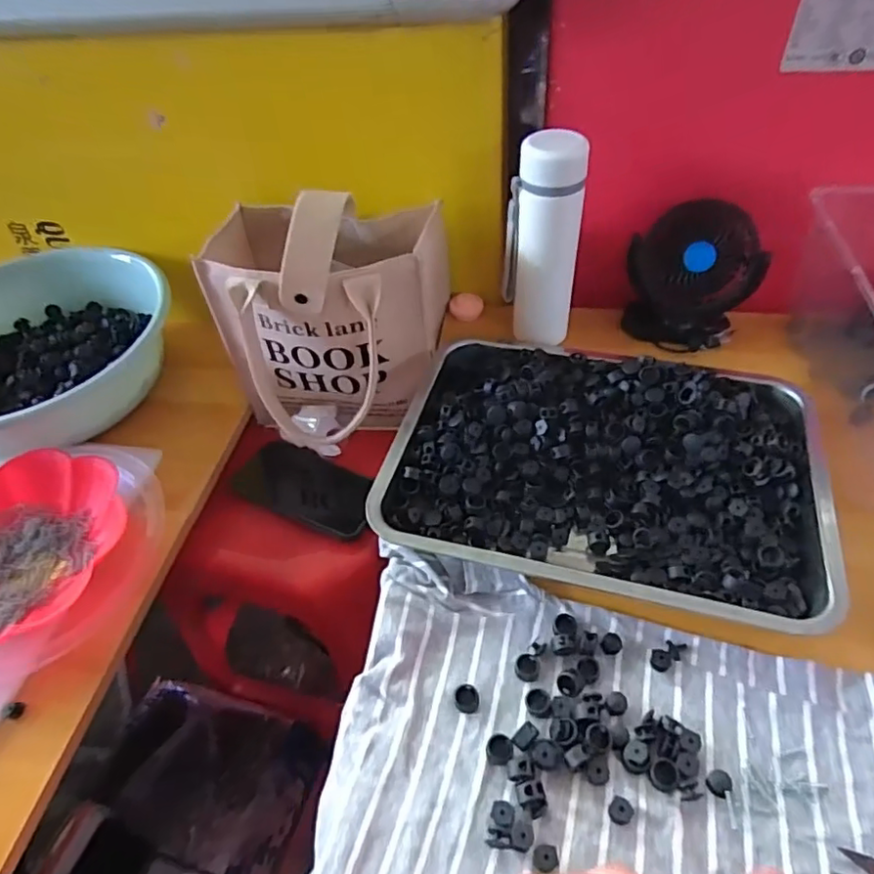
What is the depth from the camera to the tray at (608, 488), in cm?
51.0
